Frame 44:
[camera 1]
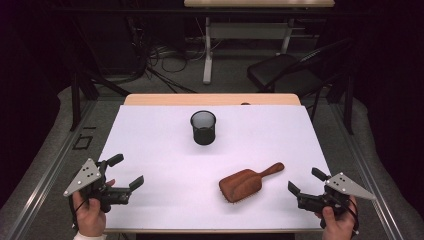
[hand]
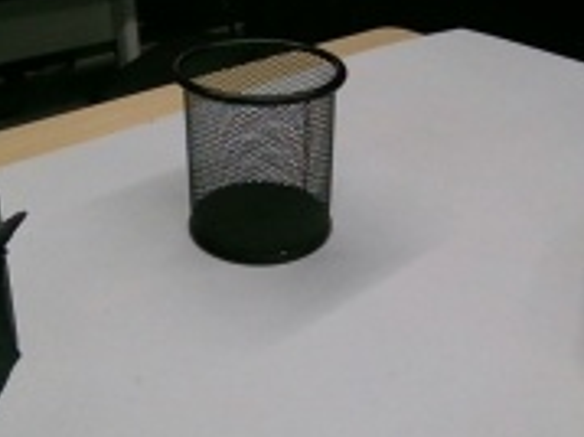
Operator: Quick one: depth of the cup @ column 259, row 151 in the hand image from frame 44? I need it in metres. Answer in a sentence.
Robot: The cup @ column 259, row 151 in the hand image from frame 44 is at a depth of 0.352 meters.
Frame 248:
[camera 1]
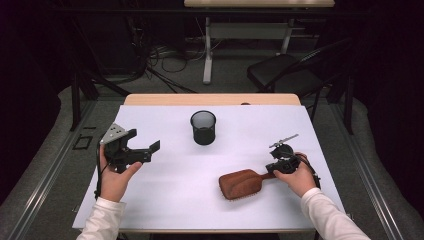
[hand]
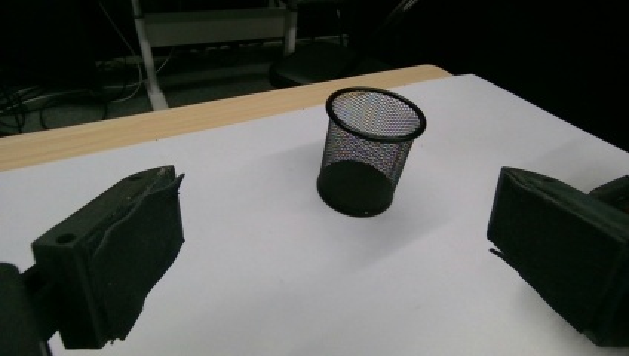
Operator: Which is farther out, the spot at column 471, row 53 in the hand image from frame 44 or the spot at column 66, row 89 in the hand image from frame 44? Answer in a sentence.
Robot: Comparing the spot at column 471, row 53 in the hand image from frame 44 with the spot at column 66, row 89 in the hand image from frame 44, the object at greater depth is the spot at column 66, row 89 in the hand image from frame 44.
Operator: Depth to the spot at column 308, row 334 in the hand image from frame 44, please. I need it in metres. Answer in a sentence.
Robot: The spot at column 308, row 334 in the hand image from frame 44 sits 0.340 meters from the camera.
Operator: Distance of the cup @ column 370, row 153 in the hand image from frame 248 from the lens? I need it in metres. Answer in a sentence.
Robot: The estimated depth of the cup @ column 370, row 153 in the hand image from frame 248 from the camera is 0.270 meters.
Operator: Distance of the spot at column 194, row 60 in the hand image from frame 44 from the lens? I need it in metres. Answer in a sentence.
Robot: The spot at column 194, row 60 in the hand image from frame 44 has a depth from the camera of 0.385 meters.
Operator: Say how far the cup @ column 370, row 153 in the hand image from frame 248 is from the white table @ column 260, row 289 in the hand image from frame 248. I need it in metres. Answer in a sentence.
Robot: The actual distance between the cup @ column 370, row 153 in the hand image from frame 248 and the white table @ column 260, row 289 in the hand image from frame 248 is close to 0.142 meters.
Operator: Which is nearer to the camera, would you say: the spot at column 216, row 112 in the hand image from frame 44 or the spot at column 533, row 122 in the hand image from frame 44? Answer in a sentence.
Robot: Comparing the spot at column 216, row 112 in the hand image from frame 44 with the spot at column 533, row 122 in the hand image from frame 44, the nearer to the camera is the spot at column 216, row 112 in the hand image from frame 44.
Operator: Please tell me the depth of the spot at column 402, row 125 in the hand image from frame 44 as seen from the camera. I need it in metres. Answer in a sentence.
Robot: The z-distance from the camera to the spot at column 402, row 125 in the hand image from frame 44 is 0.548 meters.
